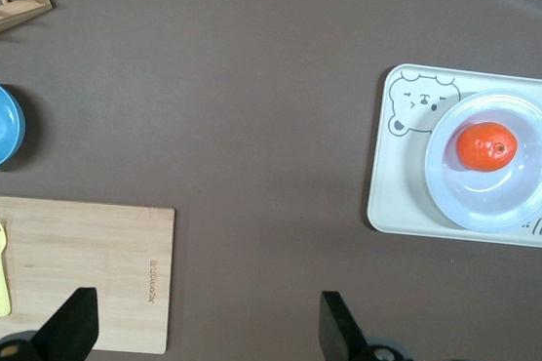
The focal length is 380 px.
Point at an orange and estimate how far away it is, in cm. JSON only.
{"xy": [486, 145], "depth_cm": 54.4}
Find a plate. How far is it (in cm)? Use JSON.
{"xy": [497, 201], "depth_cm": 60.9}
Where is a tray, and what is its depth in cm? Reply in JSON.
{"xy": [419, 92], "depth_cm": 59.3}
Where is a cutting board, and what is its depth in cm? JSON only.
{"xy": [66, 245], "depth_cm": 59.1}
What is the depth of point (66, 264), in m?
0.594
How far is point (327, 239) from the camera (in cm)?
61.3
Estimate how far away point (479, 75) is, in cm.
59.3
